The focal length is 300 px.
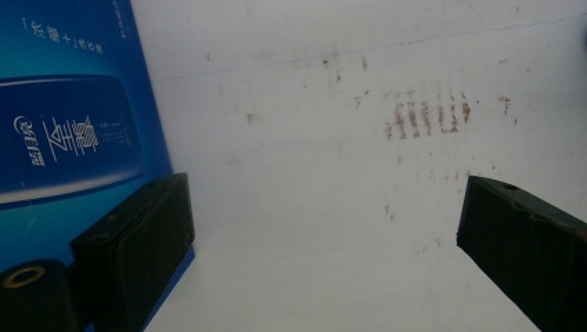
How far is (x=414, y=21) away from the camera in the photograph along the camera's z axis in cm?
23.7

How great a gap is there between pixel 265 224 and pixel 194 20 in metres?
0.181

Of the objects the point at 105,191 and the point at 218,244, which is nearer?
the point at 105,191

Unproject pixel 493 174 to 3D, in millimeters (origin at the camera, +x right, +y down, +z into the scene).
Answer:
(175, 8, 262)

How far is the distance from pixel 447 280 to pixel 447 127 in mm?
145

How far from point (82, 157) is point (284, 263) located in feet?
0.618

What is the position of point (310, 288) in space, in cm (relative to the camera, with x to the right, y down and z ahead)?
(1.6, 11.7, 28.7)

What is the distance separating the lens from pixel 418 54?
0.793 feet

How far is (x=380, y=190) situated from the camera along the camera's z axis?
266 mm

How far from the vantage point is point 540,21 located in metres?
0.236

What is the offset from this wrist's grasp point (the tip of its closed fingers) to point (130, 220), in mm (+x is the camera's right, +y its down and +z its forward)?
(-46, 5, -46)

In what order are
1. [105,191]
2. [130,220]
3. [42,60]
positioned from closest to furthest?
[130,220]
[42,60]
[105,191]

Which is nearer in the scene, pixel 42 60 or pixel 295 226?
pixel 42 60

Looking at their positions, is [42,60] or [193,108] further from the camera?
[193,108]

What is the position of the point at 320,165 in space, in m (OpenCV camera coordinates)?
(0.023, -0.001, 0.261)

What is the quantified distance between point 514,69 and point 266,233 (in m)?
0.250

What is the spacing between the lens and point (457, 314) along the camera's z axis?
29.3cm

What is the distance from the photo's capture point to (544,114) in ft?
0.823

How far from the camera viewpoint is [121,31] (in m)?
0.212

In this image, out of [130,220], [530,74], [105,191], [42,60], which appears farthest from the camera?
[530,74]

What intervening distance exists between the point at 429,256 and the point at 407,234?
3.2 centimetres

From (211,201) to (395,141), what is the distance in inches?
6.66

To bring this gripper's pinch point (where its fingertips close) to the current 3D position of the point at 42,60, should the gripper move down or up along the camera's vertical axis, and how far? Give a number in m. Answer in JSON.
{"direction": "up", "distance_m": 0.057}

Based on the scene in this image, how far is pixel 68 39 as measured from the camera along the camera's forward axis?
0.158 meters

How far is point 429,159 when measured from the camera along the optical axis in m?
0.260

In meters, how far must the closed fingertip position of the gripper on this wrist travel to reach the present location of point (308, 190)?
0.153

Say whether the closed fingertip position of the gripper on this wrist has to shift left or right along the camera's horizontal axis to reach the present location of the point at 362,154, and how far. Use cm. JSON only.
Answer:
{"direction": "right", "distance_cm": 4.9}
